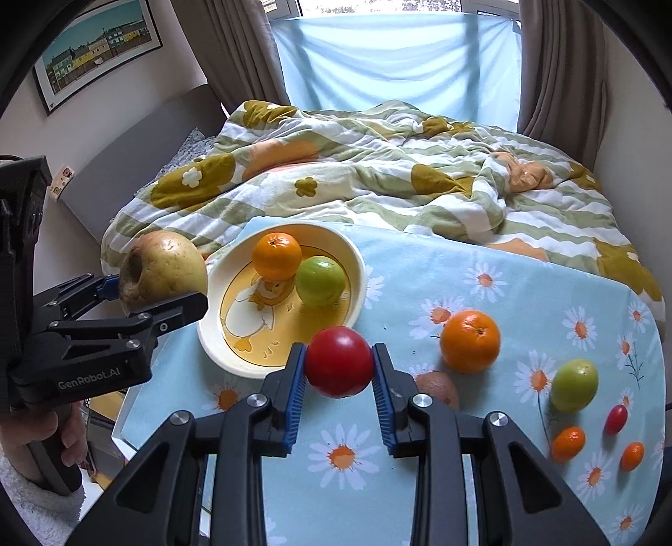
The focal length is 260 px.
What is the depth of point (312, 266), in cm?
24.8
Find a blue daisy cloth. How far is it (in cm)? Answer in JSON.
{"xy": [339, 489], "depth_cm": 17.5}
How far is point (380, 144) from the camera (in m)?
0.761
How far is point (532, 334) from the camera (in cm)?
21.7
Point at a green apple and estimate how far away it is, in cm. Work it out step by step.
Position in the image: (320, 277)
Opposite edges: (320, 255), (320, 306)
Size in pixels = 306 - 255 = 51 px
Actual size ≈ 4.9 cm
Distance = focal length · actual size / size in pixels = 260 · 4.9 / 51 = 25.0 cm
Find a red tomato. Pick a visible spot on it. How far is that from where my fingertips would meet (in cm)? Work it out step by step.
Where the fingertips would meet: at (338, 358), depth ≈ 12.9 cm
Red tomato: at (339, 360), depth ≈ 10.0 cm
Forward = object depth - fingertip depth = 10.0 - 12.9 = -2.9 cm
Right of the fingertips ≈ 0.0 cm
Down from the fingertips ≈ -0.7 cm
Total distance = √(forward² + right² + down²) = √((-2.9)² + 0.0² + (-0.7)²) = 3.0 cm
